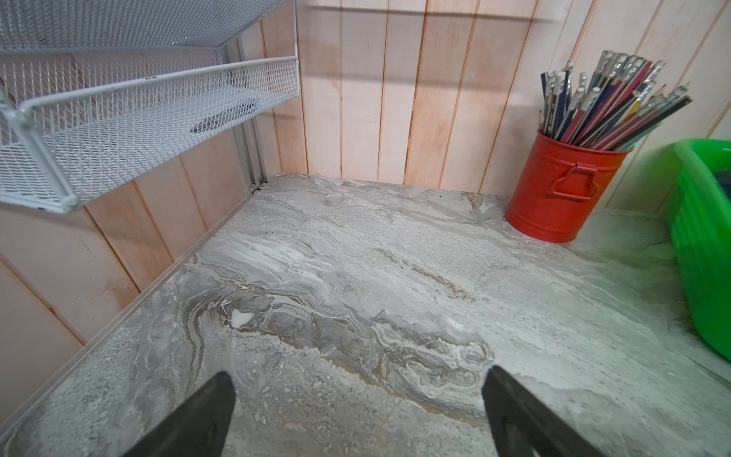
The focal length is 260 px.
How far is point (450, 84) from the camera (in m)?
0.39
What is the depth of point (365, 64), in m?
0.39
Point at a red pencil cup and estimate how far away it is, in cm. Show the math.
Pixel: (567, 175)
Opposite edges: (543, 240), (581, 148)
Apparent size = √((581 - 543)² + (240 - 148)²) = 100 px
Real size ≈ 11.2 cm
Distance = focal length · real size / apparent size = 260 · 11.2 / 100 = 29.1 cm
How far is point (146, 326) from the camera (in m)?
0.23
